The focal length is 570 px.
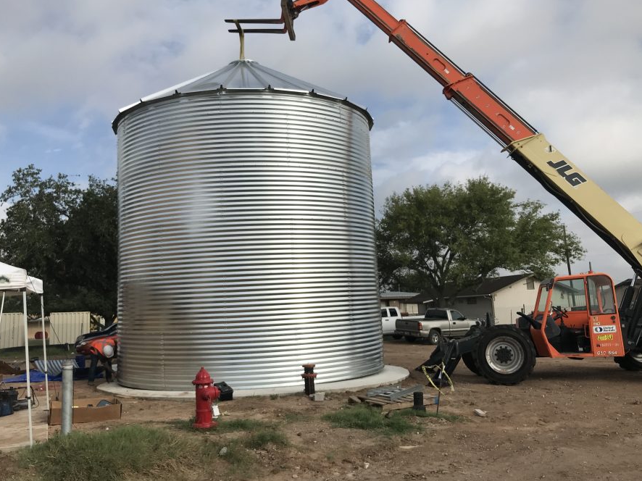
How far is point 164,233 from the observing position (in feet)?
40.0

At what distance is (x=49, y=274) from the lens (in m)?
28.5

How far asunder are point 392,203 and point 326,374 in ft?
98.1

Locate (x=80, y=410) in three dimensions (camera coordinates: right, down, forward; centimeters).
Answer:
(-392, 277, 927)

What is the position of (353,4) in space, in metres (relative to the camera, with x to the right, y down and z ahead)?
(0.86, -6.17, 14.82)

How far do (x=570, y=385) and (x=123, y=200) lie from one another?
11263 millimetres

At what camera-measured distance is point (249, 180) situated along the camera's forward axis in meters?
12.0

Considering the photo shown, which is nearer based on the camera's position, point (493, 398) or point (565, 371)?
point (493, 398)

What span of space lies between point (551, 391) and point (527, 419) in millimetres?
3121

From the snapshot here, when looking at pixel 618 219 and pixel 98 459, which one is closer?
pixel 98 459

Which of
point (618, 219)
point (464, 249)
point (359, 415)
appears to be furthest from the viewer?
point (464, 249)

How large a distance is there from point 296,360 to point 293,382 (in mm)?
440

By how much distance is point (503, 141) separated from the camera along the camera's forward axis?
14.3 metres

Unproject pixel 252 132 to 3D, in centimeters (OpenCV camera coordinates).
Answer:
(-148, -232, 1221)

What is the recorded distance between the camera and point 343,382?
1235 cm

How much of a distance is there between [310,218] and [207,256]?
2334mm

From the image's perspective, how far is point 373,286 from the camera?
542 inches

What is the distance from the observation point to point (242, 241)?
38.7ft

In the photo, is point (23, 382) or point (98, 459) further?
point (23, 382)

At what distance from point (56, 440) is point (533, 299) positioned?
137ft

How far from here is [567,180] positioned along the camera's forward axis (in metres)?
13.9

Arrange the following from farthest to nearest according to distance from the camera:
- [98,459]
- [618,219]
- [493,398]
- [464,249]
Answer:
[464,249]
[618,219]
[493,398]
[98,459]

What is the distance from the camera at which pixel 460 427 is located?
9.17 metres
